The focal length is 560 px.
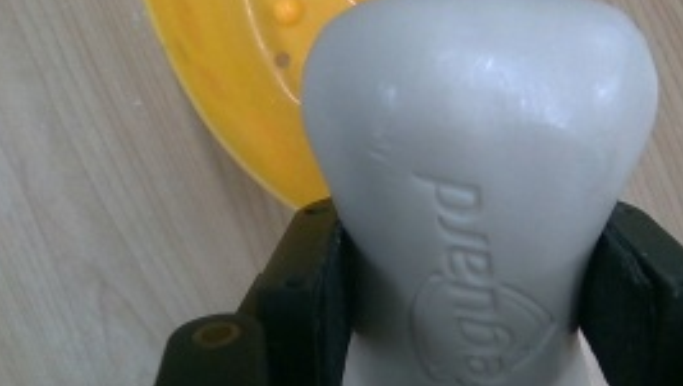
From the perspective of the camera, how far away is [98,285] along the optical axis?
0.615ft

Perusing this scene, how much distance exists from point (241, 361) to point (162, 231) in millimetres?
129

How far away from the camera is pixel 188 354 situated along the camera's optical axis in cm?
6.7

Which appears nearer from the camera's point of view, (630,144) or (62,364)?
(630,144)

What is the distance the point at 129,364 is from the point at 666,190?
0.185 meters

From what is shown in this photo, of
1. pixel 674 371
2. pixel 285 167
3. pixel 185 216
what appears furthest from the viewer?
pixel 185 216

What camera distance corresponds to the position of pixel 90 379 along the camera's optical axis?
0.617 feet

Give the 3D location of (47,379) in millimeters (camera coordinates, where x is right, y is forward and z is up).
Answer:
(-92, 189, -60)

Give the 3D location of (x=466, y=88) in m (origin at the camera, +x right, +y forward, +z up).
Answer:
(0.016, 0.071, 0.014)

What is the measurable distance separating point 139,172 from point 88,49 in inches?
1.61

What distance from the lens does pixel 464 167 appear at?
0.242ft

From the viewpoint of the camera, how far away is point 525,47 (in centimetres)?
7.1

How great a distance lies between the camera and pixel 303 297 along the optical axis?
0.071 meters

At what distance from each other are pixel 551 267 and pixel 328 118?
0.039m

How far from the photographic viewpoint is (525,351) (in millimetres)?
83

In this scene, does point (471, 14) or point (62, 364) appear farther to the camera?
point (62, 364)

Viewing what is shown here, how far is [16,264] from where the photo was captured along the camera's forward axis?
0.189m
